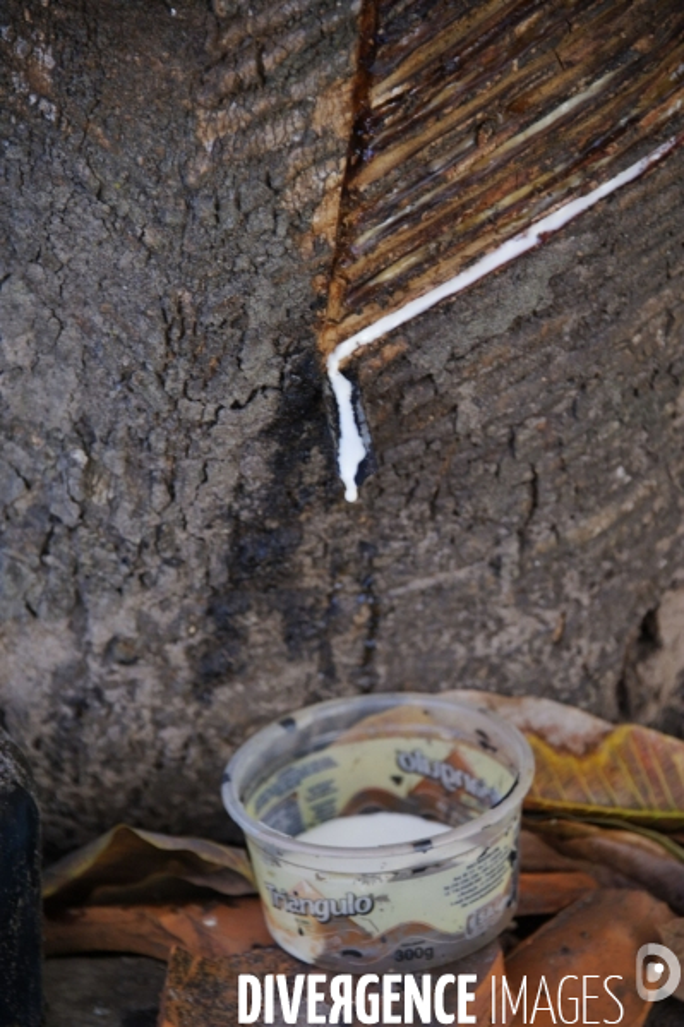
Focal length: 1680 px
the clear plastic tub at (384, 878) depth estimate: 59.5cm
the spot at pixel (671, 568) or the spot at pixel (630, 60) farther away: the spot at pixel (671, 568)
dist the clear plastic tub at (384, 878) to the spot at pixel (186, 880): 9.5cm
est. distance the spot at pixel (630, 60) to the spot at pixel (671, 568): 21.4cm
